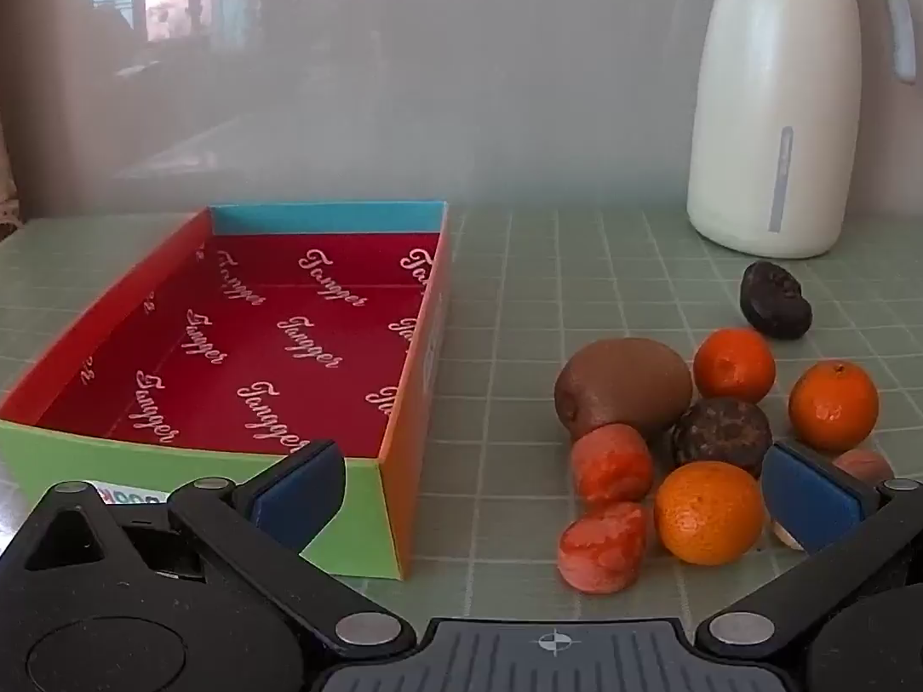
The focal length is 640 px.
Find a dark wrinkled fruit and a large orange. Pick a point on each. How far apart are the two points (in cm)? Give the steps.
Dark wrinkled fruit: pixel (776, 308), depth ≈ 35.3 cm
Large orange: pixel (709, 505), depth ≈ 20.2 cm
Difference in the image plane ≈ 9.7 cm
Depth difference = 35.3 - 20.2 = 15.1 cm
Distance = √(difference in the image plane² + depth difference²) = √(9.7² + 15.1²) = 17.9 cm
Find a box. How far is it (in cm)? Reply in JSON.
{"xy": [274, 328], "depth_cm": 35.2}
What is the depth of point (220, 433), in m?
0.264
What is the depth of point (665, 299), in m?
0.405
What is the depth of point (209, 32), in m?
0.507
